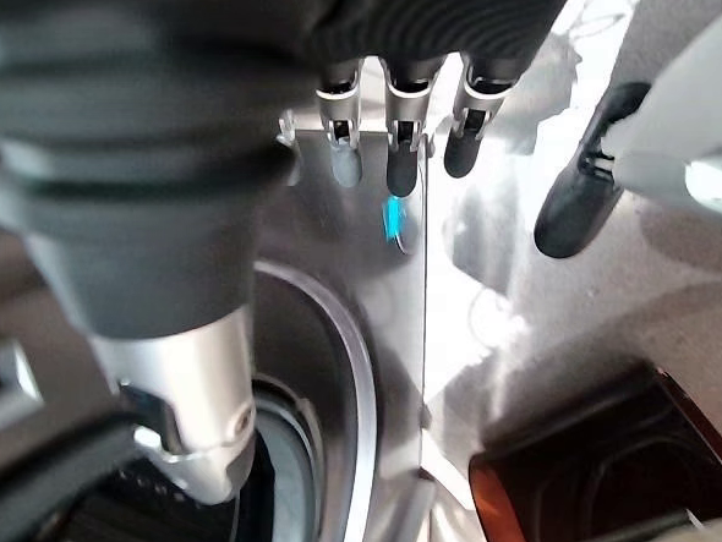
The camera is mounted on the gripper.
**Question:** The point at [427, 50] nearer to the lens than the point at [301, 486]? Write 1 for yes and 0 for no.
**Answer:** 1

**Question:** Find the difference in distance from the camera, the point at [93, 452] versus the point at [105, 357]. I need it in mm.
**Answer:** Approximately 60mm.

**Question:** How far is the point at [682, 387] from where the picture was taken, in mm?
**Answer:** Approximately 531mm.

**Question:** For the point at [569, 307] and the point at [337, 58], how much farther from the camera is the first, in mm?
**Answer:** Approximately 496mm.

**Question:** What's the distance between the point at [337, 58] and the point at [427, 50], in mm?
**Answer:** Approximately 17mm.

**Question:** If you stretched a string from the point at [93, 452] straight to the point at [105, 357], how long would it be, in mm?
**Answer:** Approximately 89mm.

